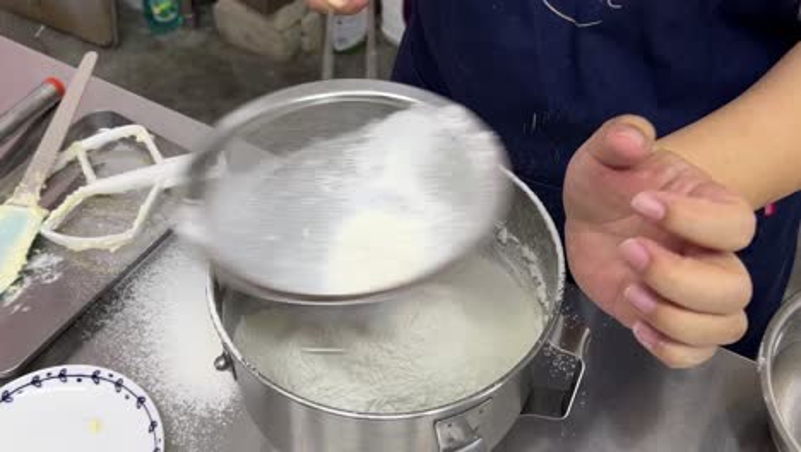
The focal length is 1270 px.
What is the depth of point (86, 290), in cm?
101.1
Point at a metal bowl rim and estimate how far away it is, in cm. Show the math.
Pixel: (418, 413)
Opposite edges: (257, 379), (562, 300)
Apparent size = √((562 - 257)² + (379 - 300)²) = 315 px
Actual size ≈ 19.5 cm
Depth = focal length · actual size / apparent size = 1270 · 19.5 / 315 = 78.6 cm
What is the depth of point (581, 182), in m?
0.860
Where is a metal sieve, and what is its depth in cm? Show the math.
Pixel: (346, 190)
Opposite edges: (195, 211), (504, 163)
Apparent size = √((504 - 195)² + (211 - 163)²) = 313 px
Actual size ≈ 21.5 cm
Depth = focal length · actual size / apparent size = 1270 · 21.5 / 313 = 87.2 cm
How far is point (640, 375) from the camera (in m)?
0.979
